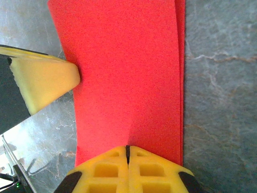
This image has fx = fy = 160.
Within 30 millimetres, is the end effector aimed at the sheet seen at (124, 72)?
no
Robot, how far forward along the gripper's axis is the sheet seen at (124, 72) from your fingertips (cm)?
1.1 centimetres
